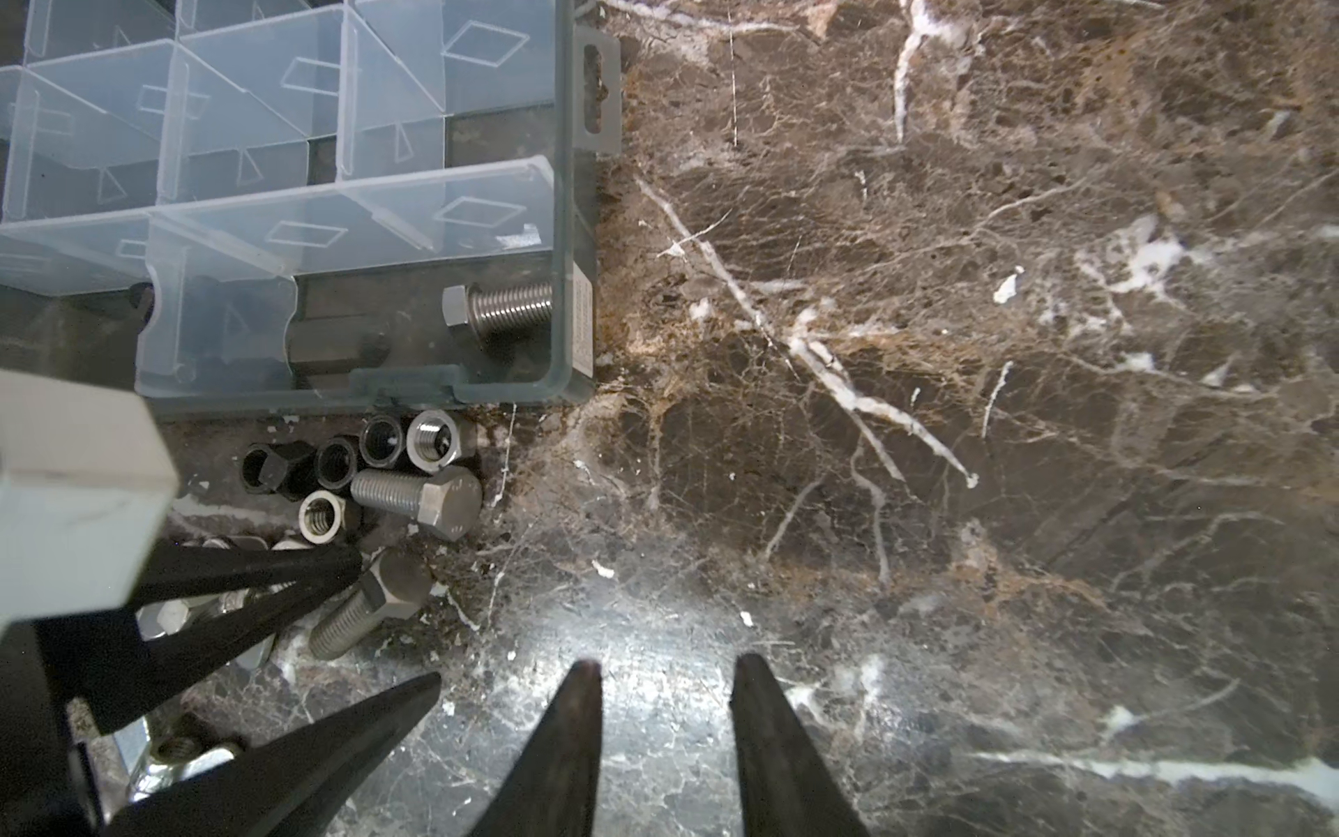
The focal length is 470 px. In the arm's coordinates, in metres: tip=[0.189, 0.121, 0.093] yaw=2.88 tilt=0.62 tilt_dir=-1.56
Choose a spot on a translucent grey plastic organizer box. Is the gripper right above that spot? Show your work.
Translucent grey plastic organizer box: pixel (192, 199)
Where the gripper would land: (706, 586)
Offset right in the image ≈ -0.187 m
Offset up in the image ≈ 0.137 m
Image right, in the arm's axes = (cos(yaw), sin(yaw)) = (cos(2.88), sin(2.88)) = (-0.966, 0.259)
Image up, in the arm's axes = (-sin(yaw), cos(yaw)) = (-0.259, -0.966)
Move = offset right × image right + offset up × image up = -0.187 × (-0.966, 0.259) + 0.137 × (-0.259, -0.966) = (0.145, -0.181) m
Target = tip + move = (0.189, 0.121) + (0.145, -0.181) = (0.334, -0.060) m
Distance to move = √(0.145² + (-0.181)²) = 0.232 m
Lined up (within 0.02 m)? 0.232 ≥ 0.02, so no
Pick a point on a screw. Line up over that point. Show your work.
Screw: pixel (443, 498)
Where the gripper would land: (706, 586)
Offset right in the image ≈ -0.094 m
Offset up in the image ≈ 0.032 m
Image right, in the arm's axes = (cos(yaw), sin(yaw)) = (cos(2.88), sin(2.88)) = (-0.966, 0.259)
Image up, in the arm's axes = (-sin(yaw), cos(yaw)) = (-0.259, -0.966)
Move = offset right × image right + offset up × image up = -0.094 × (-0.966, 0.259) + 0.032 × (-0.259, -0.966) = (0.083, -0.055) m
Target = tip + move = (0.189, 0.121) + (0.083, -0.055) = (0.272, 0.066) m
Distance to move = √(0.083² + (-0.055)²) = 0.100 m
Lined up to begin with (within 0.02 m)? 0.100 ≥ 0.02, so no
